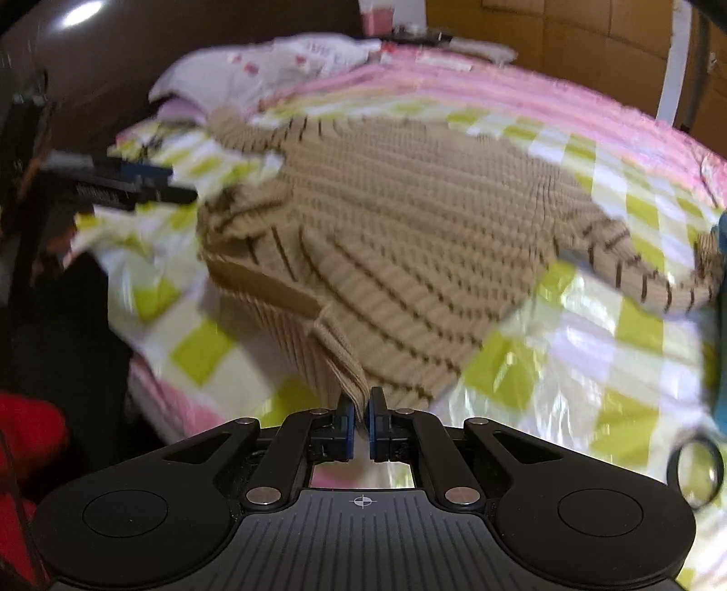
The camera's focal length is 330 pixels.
Operator: What's the distance to pixel (272, 257) from the camera position?
Robot: 28.2 cm
Operator: What's the distance to pixel (462, 122) from the camera position?
Robot: 51.4 cm
Operator: What's the distance to pixel (520, 183) from the camera position?
Robot: 36.0 cm
Operator: What's the distance to pixel (246, 178) from the camera position?
Robot: 43.9 cm
Operator: What's the distance to pixel (462, 408) from the camera position?
Robot: 21.3 cm
Operator: What's the distance to pixel (565, 105) from the camera position?
Robot: 65.8 cm
Operator: What is the direct line distance between pixel (462, 408) and pixel (520, 183)?
Robot: 29.4 cm
